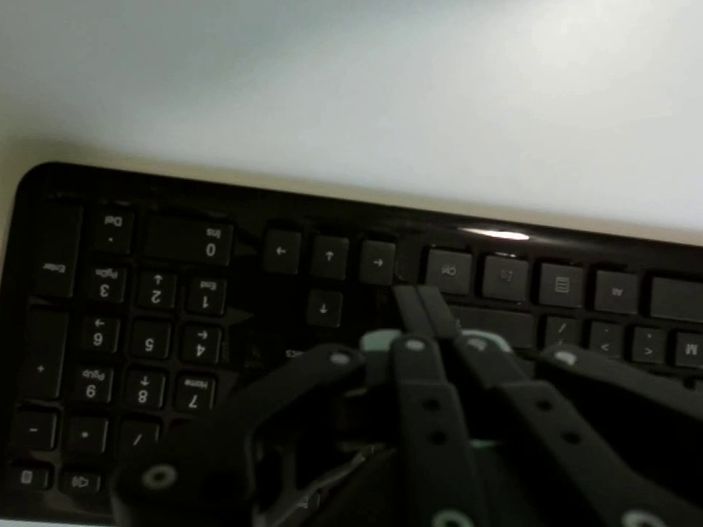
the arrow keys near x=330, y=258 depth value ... 20.9 cm
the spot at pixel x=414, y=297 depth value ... 15.9 cm
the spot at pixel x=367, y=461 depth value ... 9.4 cm
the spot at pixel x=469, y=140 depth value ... 23.3 cm
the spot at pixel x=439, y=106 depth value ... 23.0 cm
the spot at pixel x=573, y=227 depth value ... 24.3 cm
